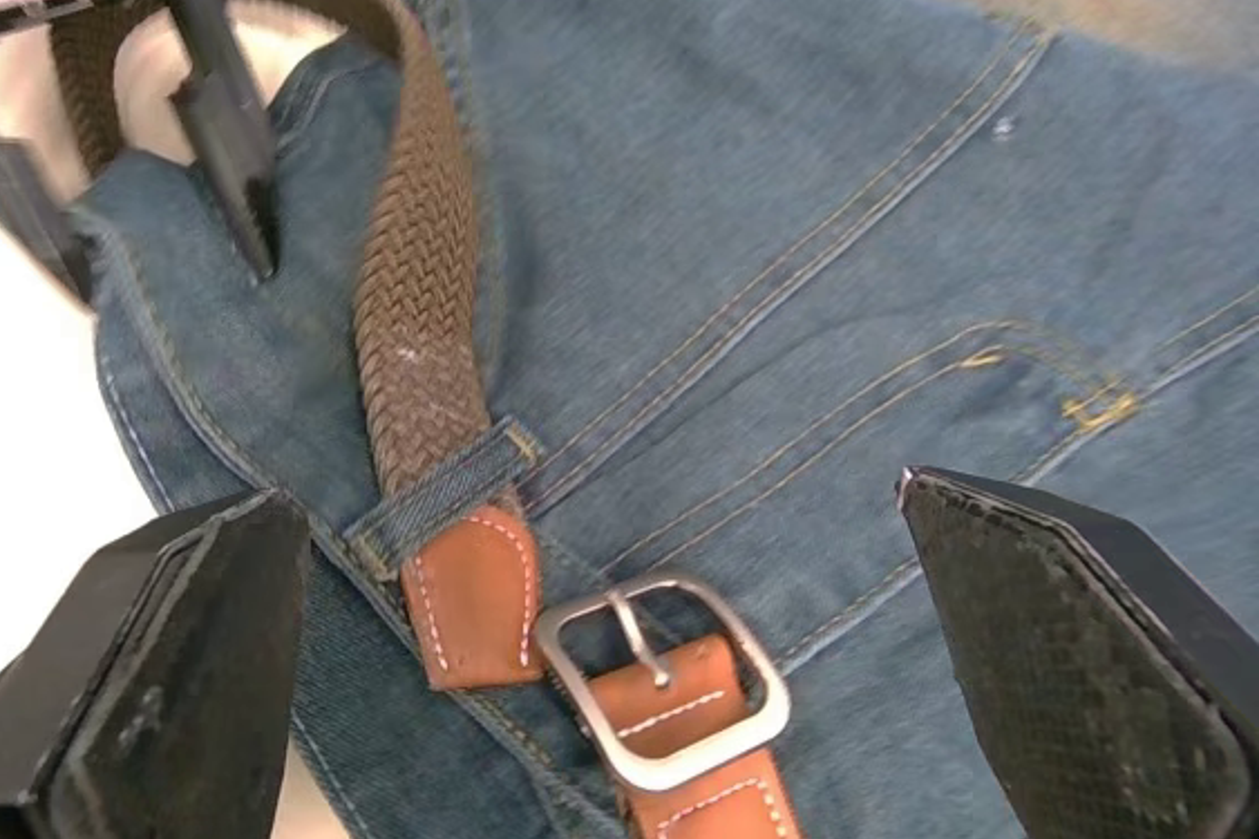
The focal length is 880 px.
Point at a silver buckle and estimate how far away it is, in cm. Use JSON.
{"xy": [656, 775], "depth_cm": 17.0}
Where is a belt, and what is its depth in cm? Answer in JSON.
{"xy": [674, 726], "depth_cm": 17.9}
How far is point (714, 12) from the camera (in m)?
0.27
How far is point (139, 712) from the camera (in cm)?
6.1
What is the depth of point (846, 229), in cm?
24.7
